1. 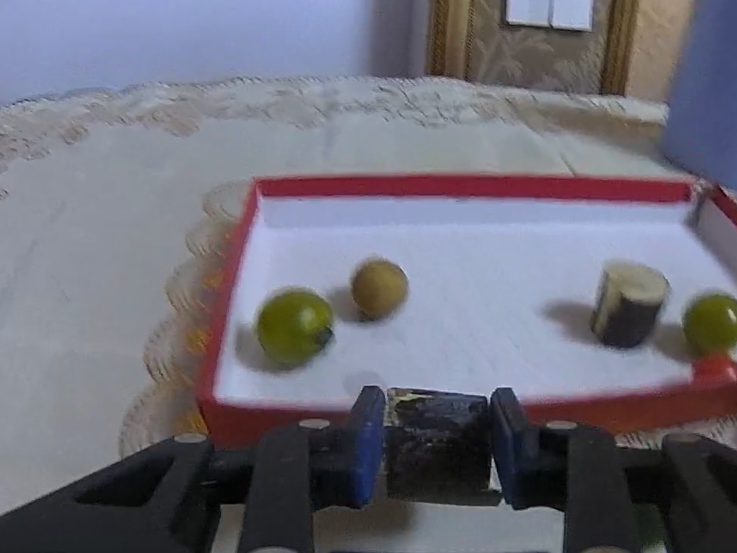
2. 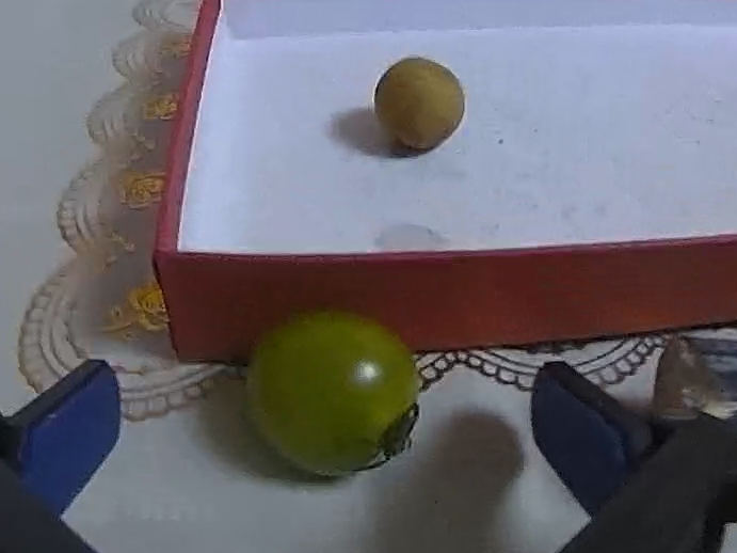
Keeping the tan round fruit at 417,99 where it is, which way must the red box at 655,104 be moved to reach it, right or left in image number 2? left
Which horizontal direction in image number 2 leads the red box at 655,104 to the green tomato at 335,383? left
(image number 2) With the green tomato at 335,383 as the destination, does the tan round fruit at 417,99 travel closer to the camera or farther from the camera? closer
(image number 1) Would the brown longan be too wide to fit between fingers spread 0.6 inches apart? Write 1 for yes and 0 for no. 1
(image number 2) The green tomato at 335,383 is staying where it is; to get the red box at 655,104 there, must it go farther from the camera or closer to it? closer
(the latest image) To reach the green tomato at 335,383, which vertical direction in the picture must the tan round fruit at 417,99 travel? down
